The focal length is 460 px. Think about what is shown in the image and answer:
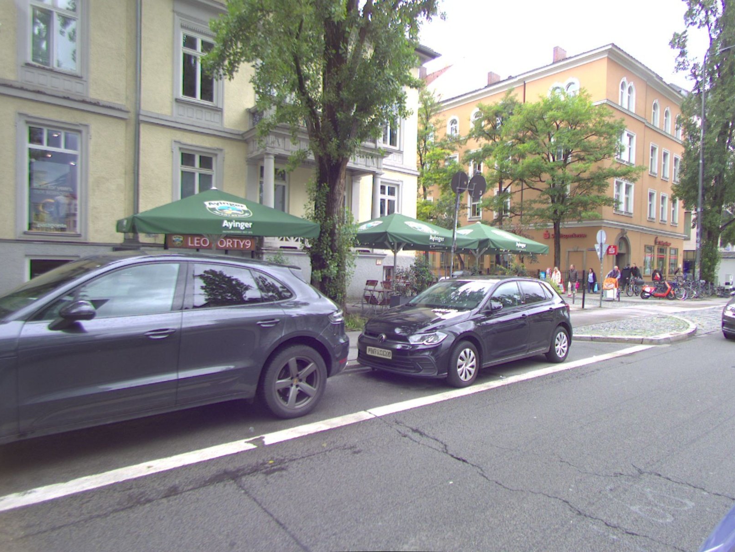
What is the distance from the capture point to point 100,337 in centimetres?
363

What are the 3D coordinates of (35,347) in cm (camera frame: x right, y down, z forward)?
(-235, 49, 336)

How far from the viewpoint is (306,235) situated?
9651 mm

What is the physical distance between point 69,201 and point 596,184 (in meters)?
31.8

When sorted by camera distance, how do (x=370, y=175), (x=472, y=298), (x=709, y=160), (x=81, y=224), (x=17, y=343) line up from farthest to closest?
(x=709, y=160), (x=370, y=175), (x=81, y=224), (x=472, y=298), (x=17, y=343)

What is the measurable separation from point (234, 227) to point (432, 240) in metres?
5.38

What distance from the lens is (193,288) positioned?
4.17m

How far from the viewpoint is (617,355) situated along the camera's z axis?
8135mm

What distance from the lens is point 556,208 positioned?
103 feet

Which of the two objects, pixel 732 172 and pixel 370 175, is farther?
pixel 732 172

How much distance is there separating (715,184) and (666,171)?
503 inches

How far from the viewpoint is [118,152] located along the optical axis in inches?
546

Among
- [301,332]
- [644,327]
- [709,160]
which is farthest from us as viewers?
[709,160]

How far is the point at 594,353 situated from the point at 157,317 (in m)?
7.48

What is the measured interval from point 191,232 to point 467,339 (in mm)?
5293

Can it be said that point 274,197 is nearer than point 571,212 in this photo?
Yes

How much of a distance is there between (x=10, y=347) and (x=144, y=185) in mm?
12236

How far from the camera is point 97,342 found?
11.8ft

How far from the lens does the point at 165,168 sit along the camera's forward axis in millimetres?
14604

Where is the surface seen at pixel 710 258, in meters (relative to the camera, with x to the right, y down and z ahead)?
(22.16, -1.09, 28.41)

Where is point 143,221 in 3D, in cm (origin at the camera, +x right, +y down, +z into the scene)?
(-383, -91, 801)

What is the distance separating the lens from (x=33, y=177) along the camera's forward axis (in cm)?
1317

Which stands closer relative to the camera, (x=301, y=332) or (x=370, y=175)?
(x=301, y=332)
